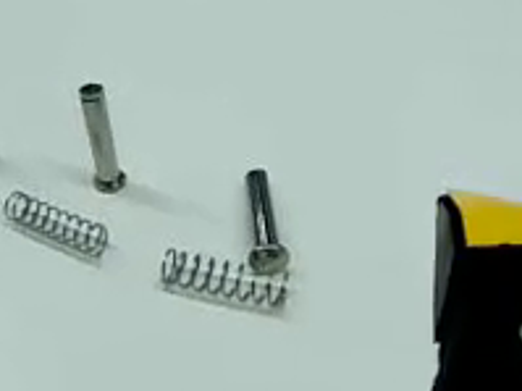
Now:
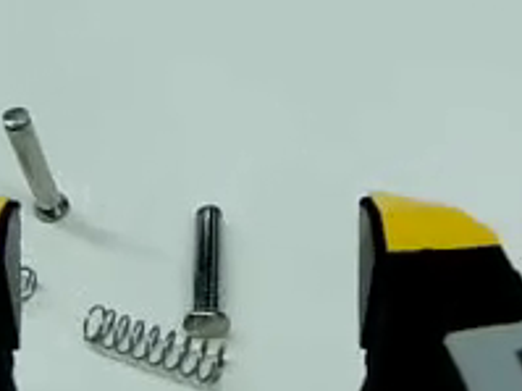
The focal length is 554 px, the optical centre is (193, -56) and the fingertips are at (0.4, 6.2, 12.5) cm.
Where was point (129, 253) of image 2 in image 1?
[188, 215]
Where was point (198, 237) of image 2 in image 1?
[249, 196]
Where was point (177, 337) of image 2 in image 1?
[244, 271]
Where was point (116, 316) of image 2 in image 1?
[189, 257]
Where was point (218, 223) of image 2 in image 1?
[265, 185]
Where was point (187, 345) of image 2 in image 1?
[253, 279]
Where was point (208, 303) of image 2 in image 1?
[269, 243]
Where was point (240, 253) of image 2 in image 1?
[287, 210]
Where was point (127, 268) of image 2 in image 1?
[187, 227]
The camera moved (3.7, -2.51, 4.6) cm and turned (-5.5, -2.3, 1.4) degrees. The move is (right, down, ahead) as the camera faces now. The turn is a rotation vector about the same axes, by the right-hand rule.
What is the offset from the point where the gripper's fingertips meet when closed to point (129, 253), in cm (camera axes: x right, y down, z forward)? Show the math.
Match in image 1: (188, 215)
Lens distortion: too large to triangulate
Depth by eye ~ 20.3 cm
Right of the camera ~ -2.6 cm
Down from the camera ~ 12.8 cm
From the fingertips = (right, down, depth) - fingertips = (-2.6, 12.8, 20.3) - (0.4, 6.2, 12.5) = (-3.0, 6.6, 7.8) cm
Is that point where the fingertips would close? no
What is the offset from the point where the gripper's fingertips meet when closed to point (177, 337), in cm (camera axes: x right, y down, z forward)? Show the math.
Match in image 1: (244, 271)
Lens distortion: too large to triangulate
Depth by eye ~ 16.4 cm
Right of the camera ~ -0.6 cm
Down from the camera ~ 14.2 cm
From the fingertips = (right, down, depth) - fingertips = (-0.6, 14.2, 16.4) - (0.4, 6.2, 12.5) = (-1.0, 8.0, 3.9) cm
Is that point where the fingertips would close? no
